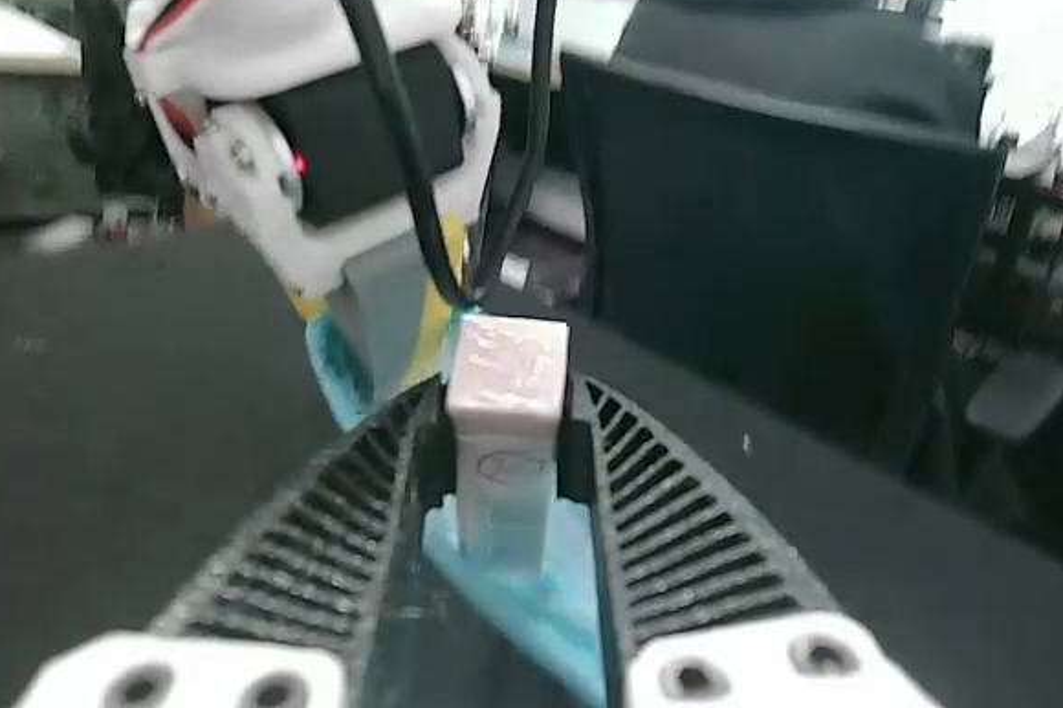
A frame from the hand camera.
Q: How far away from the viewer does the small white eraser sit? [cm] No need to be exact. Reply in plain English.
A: The small white eraser sits about 13 cm away.
